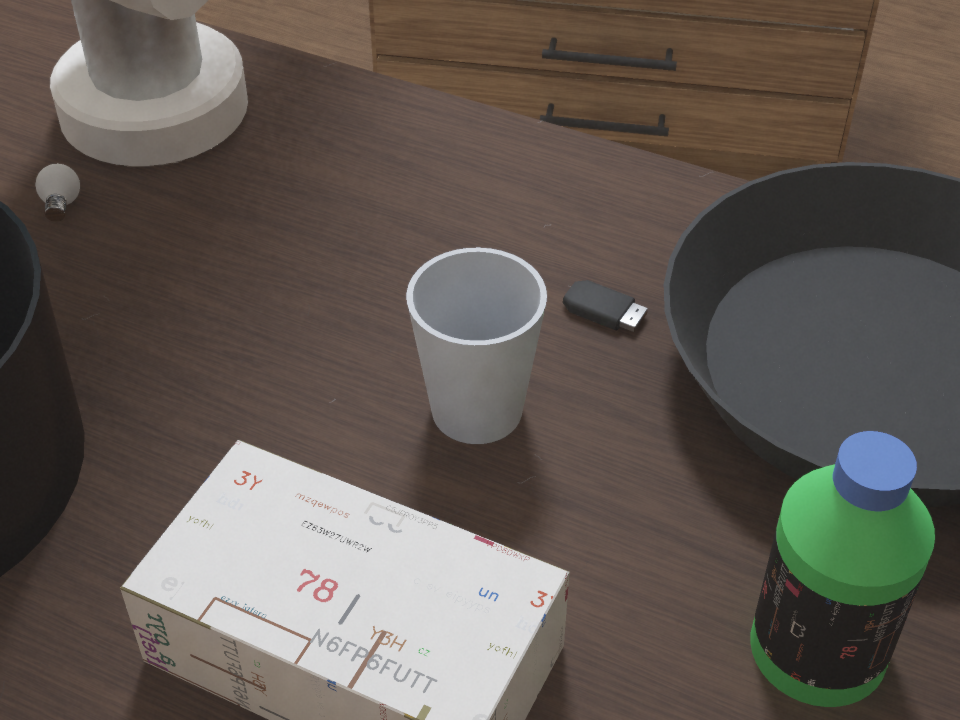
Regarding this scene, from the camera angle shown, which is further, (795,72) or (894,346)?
(795,72)

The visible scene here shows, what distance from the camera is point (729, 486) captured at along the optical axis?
719 mm

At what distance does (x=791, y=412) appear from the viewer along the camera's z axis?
2.453 ft

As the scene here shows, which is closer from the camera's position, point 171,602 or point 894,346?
point 171,602

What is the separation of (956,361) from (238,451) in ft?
1.274

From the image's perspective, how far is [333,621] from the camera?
0.594m

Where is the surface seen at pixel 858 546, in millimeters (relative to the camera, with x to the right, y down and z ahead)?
(149, 73, 563)

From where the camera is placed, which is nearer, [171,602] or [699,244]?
[171,602]

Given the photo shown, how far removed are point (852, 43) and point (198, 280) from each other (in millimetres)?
1072

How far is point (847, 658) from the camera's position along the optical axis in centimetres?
60.4

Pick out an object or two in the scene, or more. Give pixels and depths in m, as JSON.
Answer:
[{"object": "box", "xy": [341, 603], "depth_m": 0.600}, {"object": "cup", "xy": [476, 310], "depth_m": 0.738}]

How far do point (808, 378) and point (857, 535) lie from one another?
0.212 m

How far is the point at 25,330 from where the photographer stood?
63.3cm

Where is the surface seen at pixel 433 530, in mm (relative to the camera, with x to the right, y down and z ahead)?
(-20, 75, 626)

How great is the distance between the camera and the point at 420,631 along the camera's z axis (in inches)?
23.25

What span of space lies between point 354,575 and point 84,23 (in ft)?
1.388

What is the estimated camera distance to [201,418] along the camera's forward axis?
750 millimetres

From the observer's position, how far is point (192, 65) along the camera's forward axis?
2.925ft
